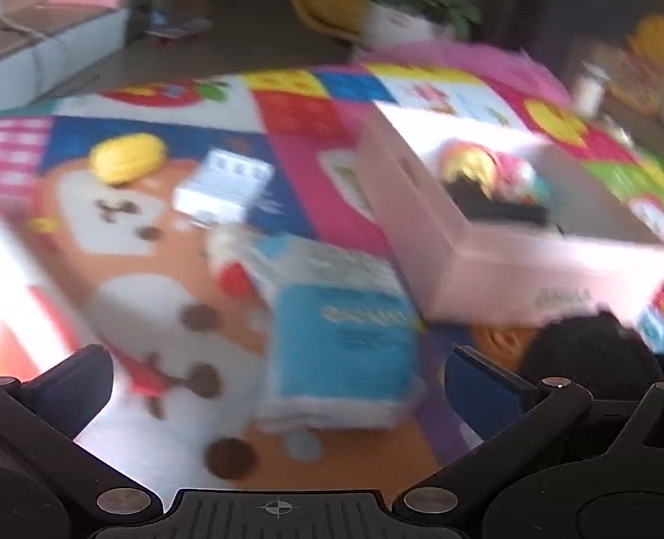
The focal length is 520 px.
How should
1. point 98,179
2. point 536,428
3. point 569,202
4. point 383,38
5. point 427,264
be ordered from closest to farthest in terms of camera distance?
point 536,428, point 427,264, point 98,179, point 569,202, point 383,38

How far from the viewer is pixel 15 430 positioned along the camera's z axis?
0.233 feet

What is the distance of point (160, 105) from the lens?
0.463m

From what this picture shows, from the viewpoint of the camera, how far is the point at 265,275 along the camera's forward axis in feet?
0.838

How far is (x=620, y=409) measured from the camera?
92 mm

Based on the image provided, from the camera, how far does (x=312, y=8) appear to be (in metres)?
1.892

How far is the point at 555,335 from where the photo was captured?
0.784 feet

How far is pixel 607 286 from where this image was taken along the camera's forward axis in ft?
1.078

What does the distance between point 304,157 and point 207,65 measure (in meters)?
2.028

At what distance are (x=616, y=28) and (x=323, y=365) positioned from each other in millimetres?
2557

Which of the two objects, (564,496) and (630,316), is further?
(630,316)

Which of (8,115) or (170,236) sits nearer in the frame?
(170,236)

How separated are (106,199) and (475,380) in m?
0.292

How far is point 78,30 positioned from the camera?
1684mm

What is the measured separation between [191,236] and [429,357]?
6.50 inches

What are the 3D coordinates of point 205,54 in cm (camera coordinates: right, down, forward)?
(-61.4, -106.2, 237.1)

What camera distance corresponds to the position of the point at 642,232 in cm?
36.0

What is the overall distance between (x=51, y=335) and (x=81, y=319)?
1.9 centimetres

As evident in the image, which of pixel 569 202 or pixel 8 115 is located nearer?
pixel 8 115

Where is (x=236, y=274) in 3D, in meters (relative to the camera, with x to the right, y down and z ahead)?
(-0.052, 0.003, 0.282)

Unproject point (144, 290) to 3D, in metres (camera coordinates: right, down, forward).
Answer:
(-0.103, 0.013, 0.274)

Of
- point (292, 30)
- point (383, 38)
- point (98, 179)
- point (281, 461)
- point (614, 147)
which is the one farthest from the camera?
point (292, 30)

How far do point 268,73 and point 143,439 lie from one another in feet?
1.675
